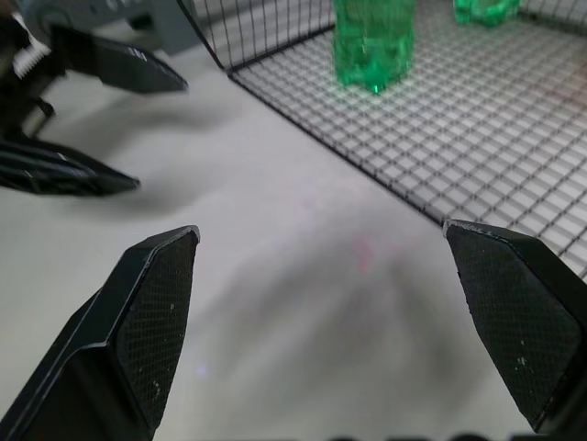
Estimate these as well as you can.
Nearer to camera: pixel column 162, row 361, or pixel column 243, row 396? Answer: pixel column 162, row 361
Which of pixel column 485, row 273 and pixel column 126, row 306 is the camera farther from? Answer: pixel column 485, row 273
Determine the distance from pixel column 58, row 14 to pixel column 441, row 62. Measure in metres. Leave out the unit. Answer: 0.311
How far into the scene is pixel column 58, row 14, counting from the camera in metres? Leave out the unit. Answer: 0.279
am i right that pixel column 287, row 210 is further from camera than pixel column 441, row 62
(yes/no) Answer: No.
I want to know how far pixel column 126, row 306 is from pixel column 243, row 396. Measure in metres. Leave out the unit. Answer: 0.098
